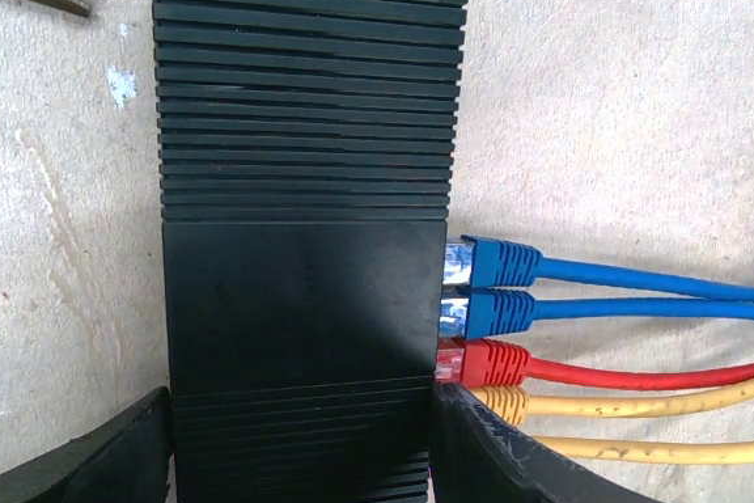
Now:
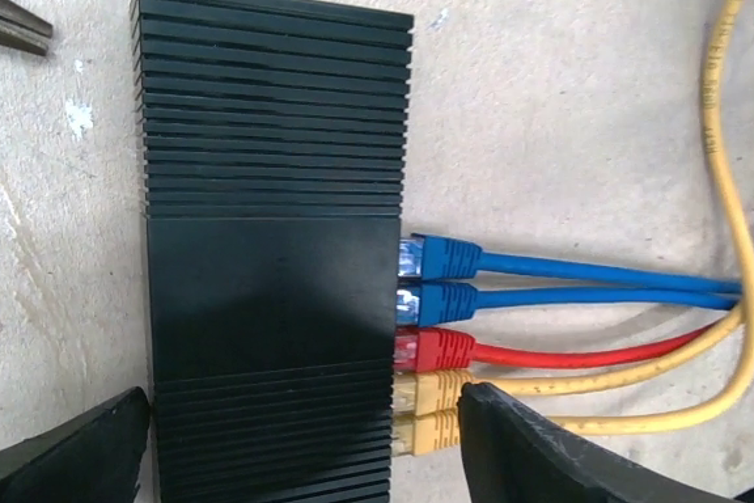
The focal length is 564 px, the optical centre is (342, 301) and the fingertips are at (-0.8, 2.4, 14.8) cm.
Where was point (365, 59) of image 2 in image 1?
[410, 41]
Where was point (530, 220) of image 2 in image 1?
[591, 213]
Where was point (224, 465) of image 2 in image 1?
[252, 479]
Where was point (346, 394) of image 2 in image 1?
[380, 414]
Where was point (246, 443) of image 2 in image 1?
[276, 457]
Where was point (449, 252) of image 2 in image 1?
[503, 257]
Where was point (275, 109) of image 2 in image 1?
[306, 100]
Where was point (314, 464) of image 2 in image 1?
[345, 485]
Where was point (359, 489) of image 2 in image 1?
out of view
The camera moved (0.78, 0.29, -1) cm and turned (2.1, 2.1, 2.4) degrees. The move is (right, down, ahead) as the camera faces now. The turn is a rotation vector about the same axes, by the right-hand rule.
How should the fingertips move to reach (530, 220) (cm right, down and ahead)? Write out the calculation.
Same point in image 1: (591, 213)
Lens distortion: small
With the camera's turn undone = (591, 213) rotated by (-2.1, -2.1, -2.4) degrees = (562, 226)
Shift in x = 562 - 530 = 32 px
Pixels from centre = 562 - 342 = 220 px
Depth = (focal length * move right - pixels from centre * move ahead) / shift = (564 * 0.78 - 220 * (-1)) / 32 = (439.92 - (-220)) / 32 = 659.92 / 32 = 20.6 cm
Right of the camera = (x - centre x) * depth / focal length = (530 - 342) * 20.6 / 564 = 6.9 cm
Down from the camera = (y - centre y) * depth / focal length = (220 - 301) * 20.6 / 564 = -3.0 cm
From the fingertips = (right, down, depth) - fingertips = (6.9, -3.0, 20.6) - (-0.8, 2.4, 14.8) = (7.7, -5.4, 5.8) cm
If I closed now, would that point be between the fingertips? no
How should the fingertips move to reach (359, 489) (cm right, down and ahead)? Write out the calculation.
Same point in image 1: out of view, so can't triangulate
Estimated depth ≈ 16.2 cm
Right of the camera = (x - centre x) * depth / focal length = (359 - 342) * 16.2 / 564 = 0.5 cm
Down from the camera = (y - centre y) * depth / focal length = (489 - 301) * 16.2 / 564 = 5.4 cm
From the fingertips = (right, down, depth) - fingertips = (0.5, 5.4, 16.2) - (-0.8, 2.4, 14.8) = (1.3, 3.0, 1.4) cm
If I closed now, would that point be between the fingertips? no
